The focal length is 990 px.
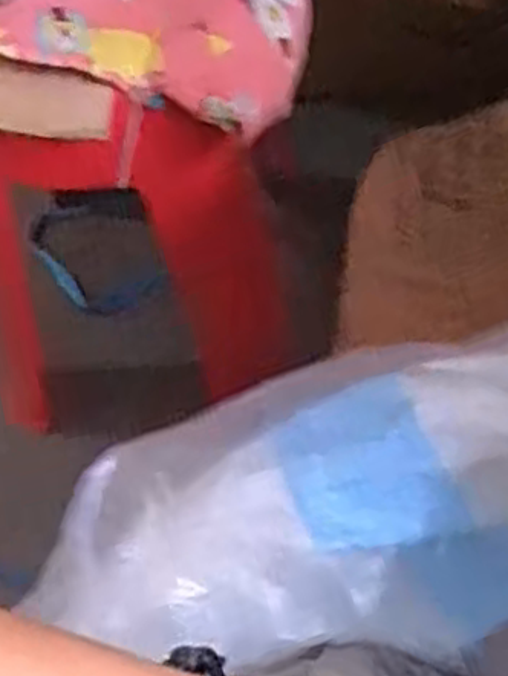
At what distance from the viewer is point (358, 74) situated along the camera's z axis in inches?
49.51

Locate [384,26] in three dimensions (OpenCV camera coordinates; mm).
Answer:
(165, -389, 1194)

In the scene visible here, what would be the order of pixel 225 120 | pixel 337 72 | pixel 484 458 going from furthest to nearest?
1. pixel 337 72
2. pixel 225 120
3. pixel 484 458

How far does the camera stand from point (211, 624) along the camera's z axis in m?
0.475

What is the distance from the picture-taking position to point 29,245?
129.7 centimetres

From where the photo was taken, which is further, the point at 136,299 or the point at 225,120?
the point at 136,299

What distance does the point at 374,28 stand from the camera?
47.17 inches

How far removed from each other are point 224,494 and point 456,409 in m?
0.119

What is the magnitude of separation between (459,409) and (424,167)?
2.220ft

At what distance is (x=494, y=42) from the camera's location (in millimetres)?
1223

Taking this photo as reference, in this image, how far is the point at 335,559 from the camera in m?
0.471

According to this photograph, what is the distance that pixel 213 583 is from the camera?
18.89 inches

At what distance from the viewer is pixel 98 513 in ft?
1.667

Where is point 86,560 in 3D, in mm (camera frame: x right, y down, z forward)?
(-81, 106, 500)

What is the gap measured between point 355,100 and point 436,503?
90.8 centimetres

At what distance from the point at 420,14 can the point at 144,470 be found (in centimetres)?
86.1

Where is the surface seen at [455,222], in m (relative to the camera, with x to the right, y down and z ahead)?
(0.226, -0.130, 1.099)

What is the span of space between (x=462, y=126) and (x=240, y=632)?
77.7 centimetres

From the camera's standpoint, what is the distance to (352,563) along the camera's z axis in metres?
0.470

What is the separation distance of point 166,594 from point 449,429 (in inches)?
5.99

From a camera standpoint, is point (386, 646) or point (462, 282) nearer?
point (386, 646)

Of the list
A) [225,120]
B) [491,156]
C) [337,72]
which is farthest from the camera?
[337,72]

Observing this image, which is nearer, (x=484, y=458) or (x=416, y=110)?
(x=484, y=458)
